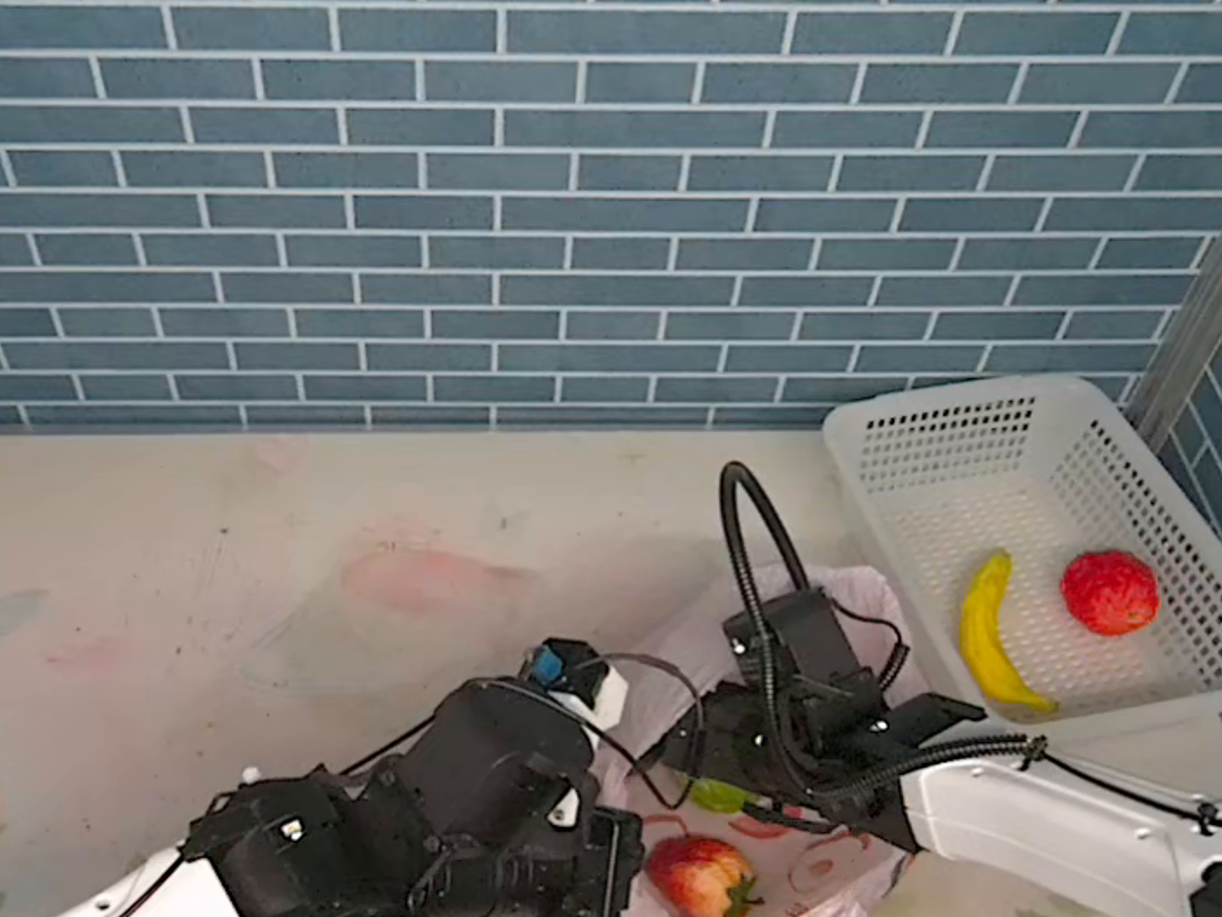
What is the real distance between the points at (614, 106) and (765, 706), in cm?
52.7
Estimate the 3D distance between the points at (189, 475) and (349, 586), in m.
0.218
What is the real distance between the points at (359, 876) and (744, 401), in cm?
85.1
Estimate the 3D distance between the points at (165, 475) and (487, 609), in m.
0.354
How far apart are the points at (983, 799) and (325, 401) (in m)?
0.803
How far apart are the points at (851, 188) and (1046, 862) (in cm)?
65.7
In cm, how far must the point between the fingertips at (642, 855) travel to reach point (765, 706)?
11.0
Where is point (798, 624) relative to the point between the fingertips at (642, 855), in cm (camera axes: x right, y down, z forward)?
9.0, -13.0, 0.6
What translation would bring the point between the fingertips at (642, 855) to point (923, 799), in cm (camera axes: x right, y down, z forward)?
13.2, -4.7, -7.8
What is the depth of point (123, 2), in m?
0.945
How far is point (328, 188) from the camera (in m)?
1.070
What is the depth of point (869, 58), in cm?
98.6
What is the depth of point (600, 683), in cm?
66.9
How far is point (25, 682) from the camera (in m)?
1.077
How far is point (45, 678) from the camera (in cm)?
107.3
